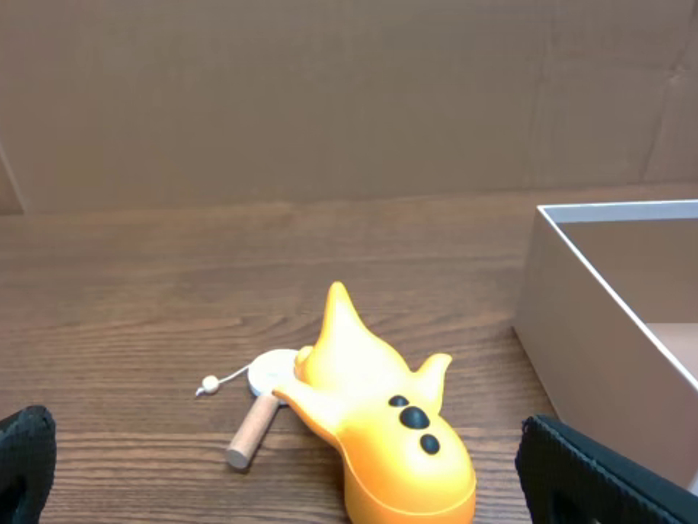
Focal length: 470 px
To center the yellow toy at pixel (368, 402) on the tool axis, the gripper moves 4 centimetres to the right and 10 centimetres down.
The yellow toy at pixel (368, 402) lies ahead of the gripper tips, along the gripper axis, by 11 centimetres.
